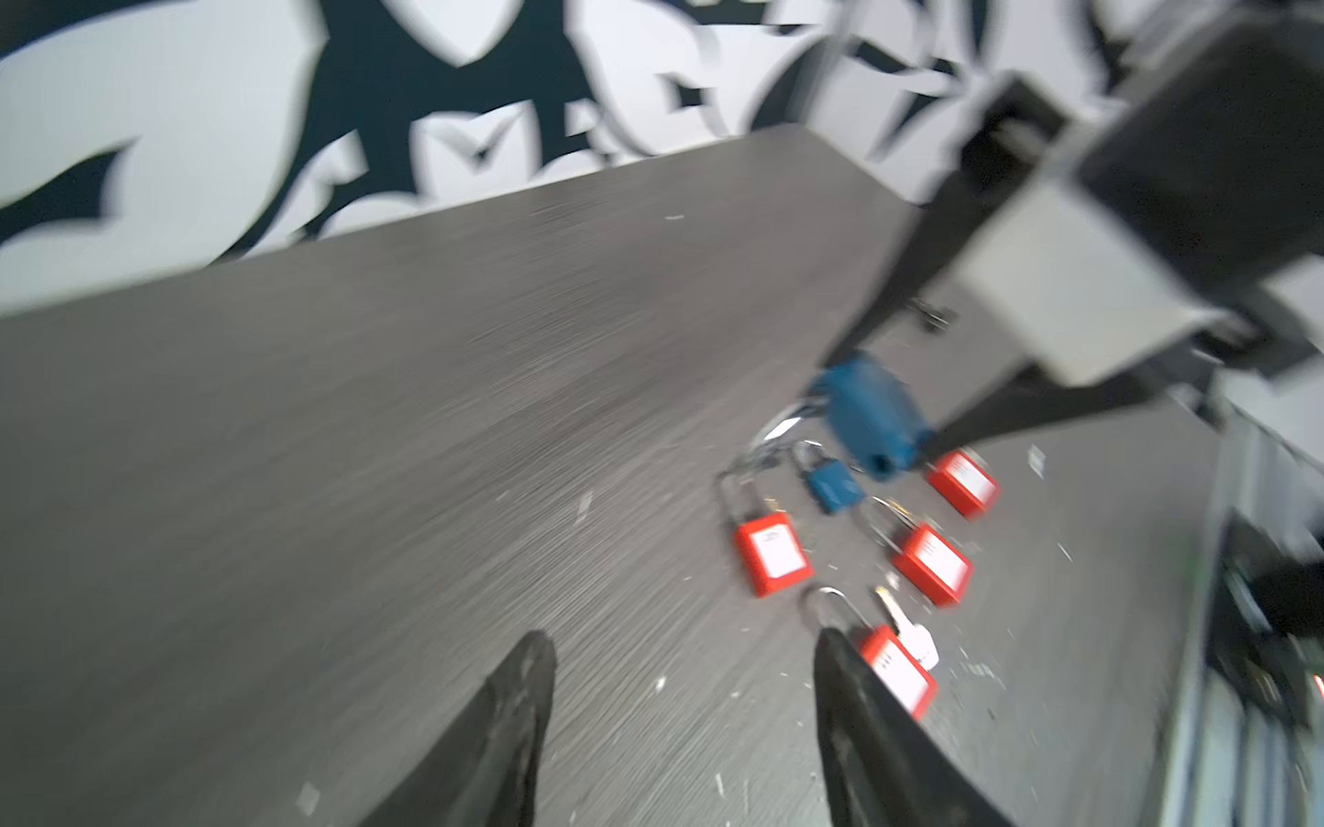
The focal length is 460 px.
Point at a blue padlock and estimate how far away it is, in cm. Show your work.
Position in the image: (829, 480)
Opposite edges: (805, 440), (847, 508)
Span in pixels = √((847 − 805)² + (508 − 440)²) = 80 px
True span ≈ 6.7 cm
Distance from the camera = focal length × true span ÷ span in pixels = 460 × 6.7 ÷ 80 = 38.5 cm
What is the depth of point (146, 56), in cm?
30.3
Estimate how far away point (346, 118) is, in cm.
39.6
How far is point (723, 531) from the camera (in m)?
0.348
